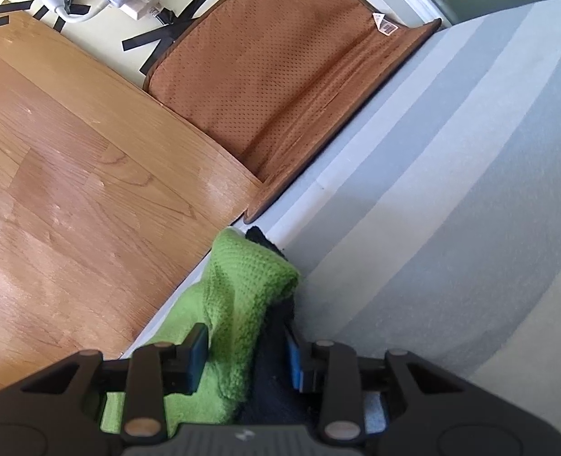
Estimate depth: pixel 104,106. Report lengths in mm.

440

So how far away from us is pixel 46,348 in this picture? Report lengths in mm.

501

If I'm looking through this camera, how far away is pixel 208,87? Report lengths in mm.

460

